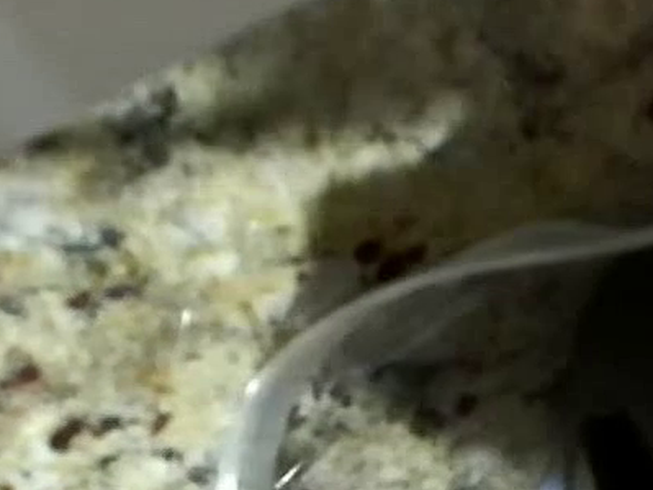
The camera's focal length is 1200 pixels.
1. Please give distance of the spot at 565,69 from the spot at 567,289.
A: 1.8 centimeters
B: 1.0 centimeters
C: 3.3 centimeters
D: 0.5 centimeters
C
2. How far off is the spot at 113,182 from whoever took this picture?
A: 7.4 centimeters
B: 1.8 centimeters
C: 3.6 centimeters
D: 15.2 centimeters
D
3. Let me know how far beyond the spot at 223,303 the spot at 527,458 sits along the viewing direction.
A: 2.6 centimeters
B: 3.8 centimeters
A
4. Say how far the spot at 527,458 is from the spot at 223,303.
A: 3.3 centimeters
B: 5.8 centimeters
B
